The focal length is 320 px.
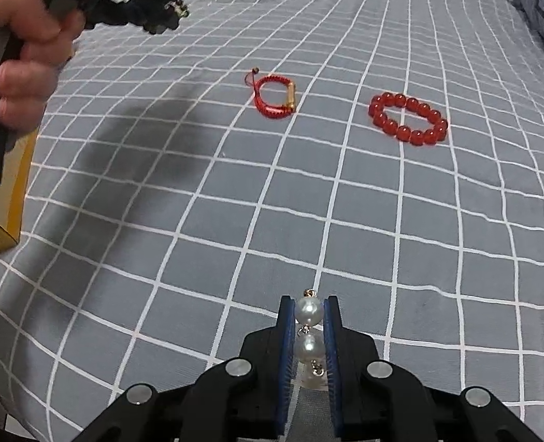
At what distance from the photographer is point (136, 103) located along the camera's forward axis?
0.310m

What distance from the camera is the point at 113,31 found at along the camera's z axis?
492 mm

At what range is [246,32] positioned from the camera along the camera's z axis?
421 millimetres

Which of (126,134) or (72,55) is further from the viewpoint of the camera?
(72,55)

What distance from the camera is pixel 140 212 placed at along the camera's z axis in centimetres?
22.8

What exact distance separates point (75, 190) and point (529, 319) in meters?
0.378

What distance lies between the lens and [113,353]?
166mm

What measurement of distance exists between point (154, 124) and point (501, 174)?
0.331 metres

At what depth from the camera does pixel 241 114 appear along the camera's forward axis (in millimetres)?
285

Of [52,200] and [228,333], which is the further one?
[52,200]

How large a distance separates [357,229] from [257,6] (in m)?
0.513

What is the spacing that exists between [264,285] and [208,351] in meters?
0.053

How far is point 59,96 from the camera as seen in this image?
345mm

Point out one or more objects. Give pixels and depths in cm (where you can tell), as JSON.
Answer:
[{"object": "red bead bracelet", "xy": [409, 119]}, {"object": "gold tube", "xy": [290, 95], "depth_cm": 29.0}]

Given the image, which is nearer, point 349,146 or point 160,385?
point 160,385

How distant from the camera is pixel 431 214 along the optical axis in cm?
21.6

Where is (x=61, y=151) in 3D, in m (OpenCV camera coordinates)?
(-0.224, -0.073, 0.279)

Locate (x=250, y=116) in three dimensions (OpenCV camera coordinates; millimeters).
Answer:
(-21, -96, 282)
